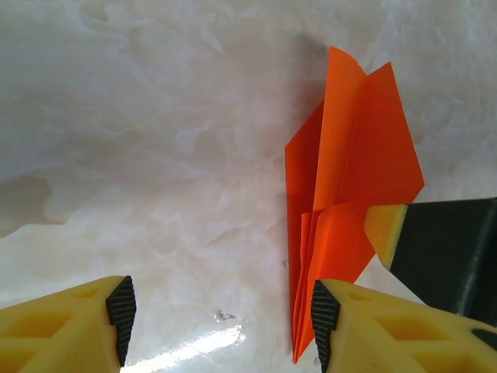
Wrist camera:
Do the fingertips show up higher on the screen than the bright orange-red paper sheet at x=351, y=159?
No
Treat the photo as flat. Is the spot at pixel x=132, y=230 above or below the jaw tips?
Above
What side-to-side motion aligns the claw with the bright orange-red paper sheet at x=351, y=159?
8.4 cm right
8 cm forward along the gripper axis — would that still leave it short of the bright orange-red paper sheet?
Yes
